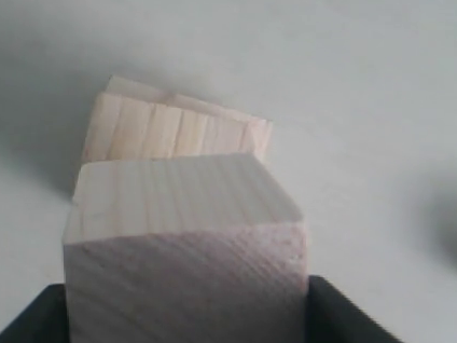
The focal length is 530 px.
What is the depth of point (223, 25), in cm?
32.1
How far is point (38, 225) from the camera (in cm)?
33.3
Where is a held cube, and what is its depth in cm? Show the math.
Pixel: (187, 298)
Opposite edges: (68, 306), (306, 290)
Apparent size = sqrt((306 - 68)^2 + (306 - 290)^2) = 239 px
Actual size: about 4.7 cm
Distance from the camera = focal length * actual size / apparent size = 530 * 4.7 / 239 = 10.4 cm
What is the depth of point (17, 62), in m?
0.329
